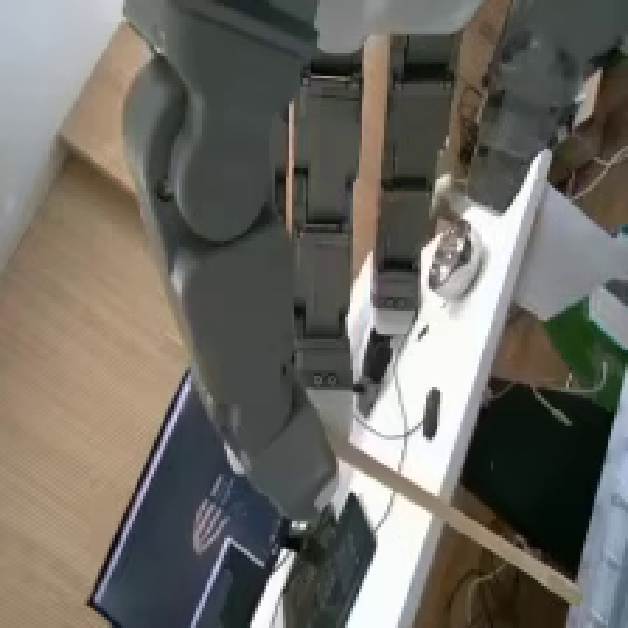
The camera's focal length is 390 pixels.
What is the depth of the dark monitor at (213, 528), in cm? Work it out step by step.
Real size ≈ 32.3 cm
Opposite edges: (132, 494), (274, 554)
Apparent size = √((274 − 132)² + (554 − 494)²) = 154 px
Depth = focal length × real size ÷ apparent size = 390 × 32.3 ÷ 154 = 81.8 cm
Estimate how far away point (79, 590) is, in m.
2.287
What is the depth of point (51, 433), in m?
2.350
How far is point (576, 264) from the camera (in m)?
0.626
